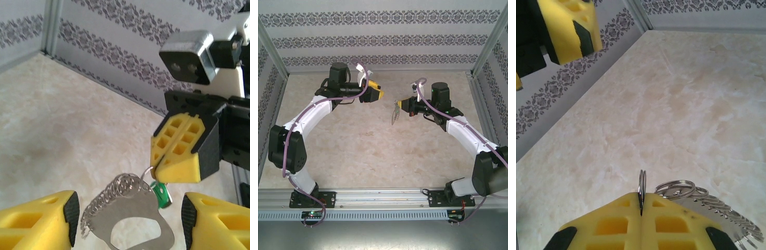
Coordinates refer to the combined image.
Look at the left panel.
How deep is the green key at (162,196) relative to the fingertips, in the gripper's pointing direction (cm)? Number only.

6.8

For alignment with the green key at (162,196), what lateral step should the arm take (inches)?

1.1 right

